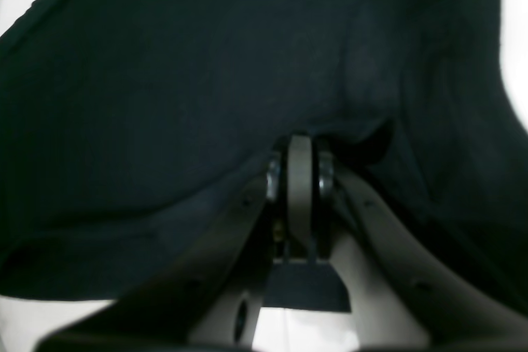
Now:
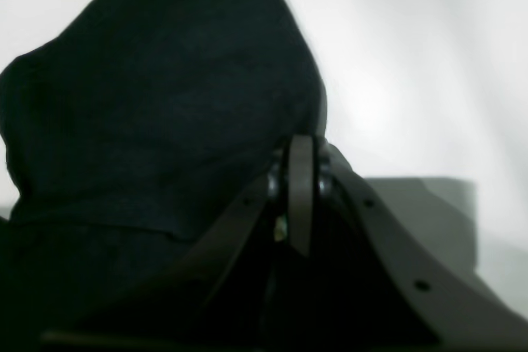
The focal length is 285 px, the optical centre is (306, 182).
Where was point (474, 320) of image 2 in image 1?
on the gripper
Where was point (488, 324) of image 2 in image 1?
on the gripper
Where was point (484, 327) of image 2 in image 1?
on the gripper
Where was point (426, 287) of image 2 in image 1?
on the gripper
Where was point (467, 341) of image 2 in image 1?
on the gripper
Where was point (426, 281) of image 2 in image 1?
on the gripper
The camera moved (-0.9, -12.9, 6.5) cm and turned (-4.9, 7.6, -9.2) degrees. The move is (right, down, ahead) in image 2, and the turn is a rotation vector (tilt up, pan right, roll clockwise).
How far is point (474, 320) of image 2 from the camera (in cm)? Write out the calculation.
In image 1: it moves with the camera, so can't triangulate
Depth ≈ 4.8 cm
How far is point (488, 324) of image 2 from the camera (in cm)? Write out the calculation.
In image 1: it moves with the camera, so can't triangulate
Depth ≈ 4.8 cm
